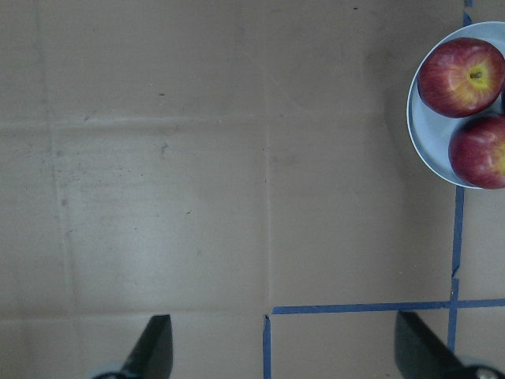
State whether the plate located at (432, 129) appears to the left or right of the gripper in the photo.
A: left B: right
B: right

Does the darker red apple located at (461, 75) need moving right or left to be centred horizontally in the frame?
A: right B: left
B: left

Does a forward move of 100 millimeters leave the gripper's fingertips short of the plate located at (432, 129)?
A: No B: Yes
B: Yes

